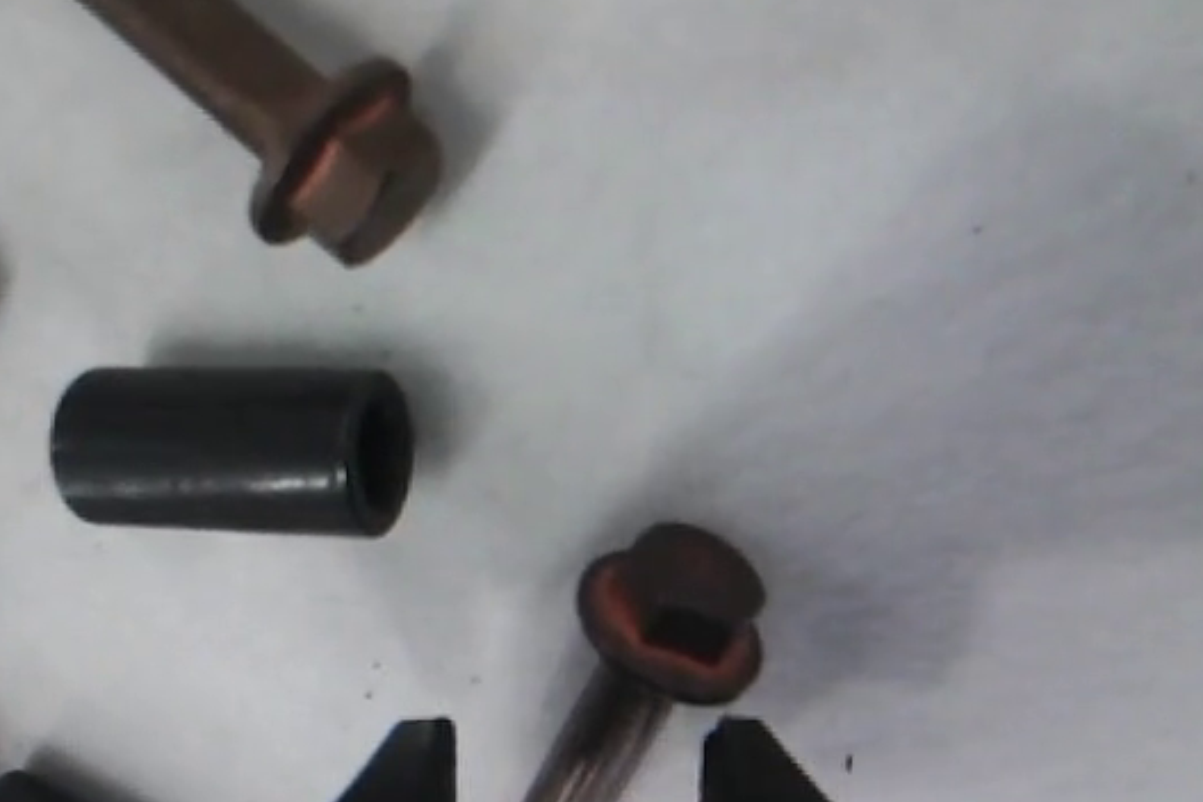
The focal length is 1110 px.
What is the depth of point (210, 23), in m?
0.104
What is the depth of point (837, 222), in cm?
10.7
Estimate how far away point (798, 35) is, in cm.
10.1
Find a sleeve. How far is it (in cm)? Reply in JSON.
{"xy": [233, 447], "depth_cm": 11.4}
